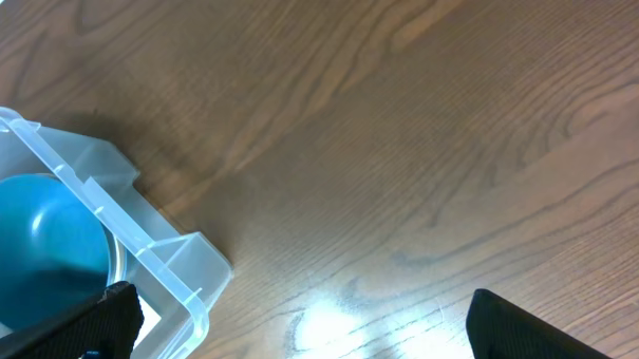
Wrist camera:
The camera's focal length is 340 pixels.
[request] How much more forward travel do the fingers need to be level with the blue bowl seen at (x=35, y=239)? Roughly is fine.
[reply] Approximately 269 millimetres.
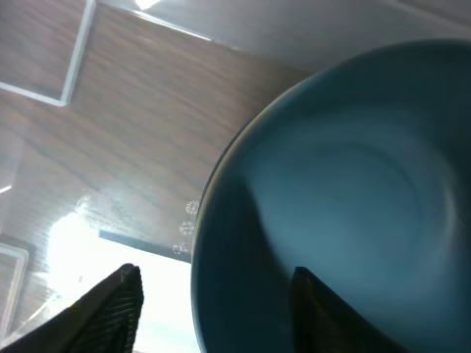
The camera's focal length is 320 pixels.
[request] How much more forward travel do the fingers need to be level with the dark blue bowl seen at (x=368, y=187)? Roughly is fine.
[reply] Approximately 110 millimetres.
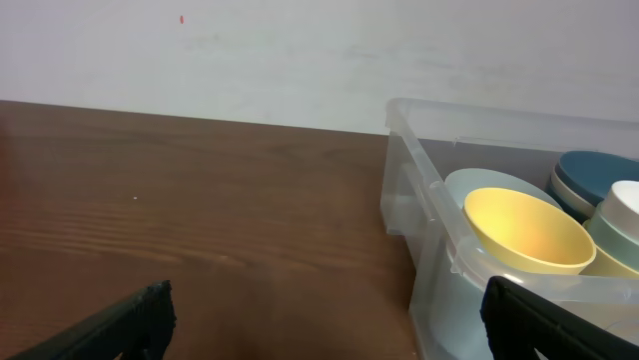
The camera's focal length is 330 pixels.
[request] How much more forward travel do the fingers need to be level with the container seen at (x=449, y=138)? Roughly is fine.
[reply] Approximately 289 millimetres.
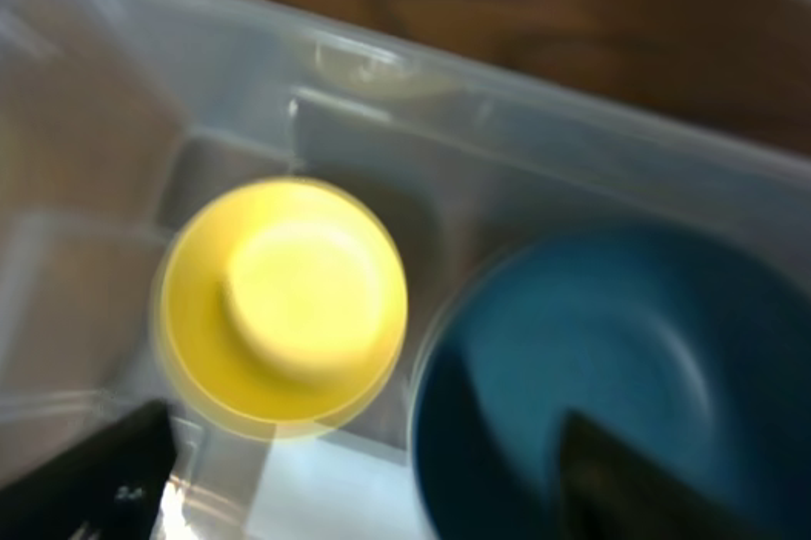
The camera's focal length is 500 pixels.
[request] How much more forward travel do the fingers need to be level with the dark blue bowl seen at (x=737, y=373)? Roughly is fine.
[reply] Approximately 94 millimetres.
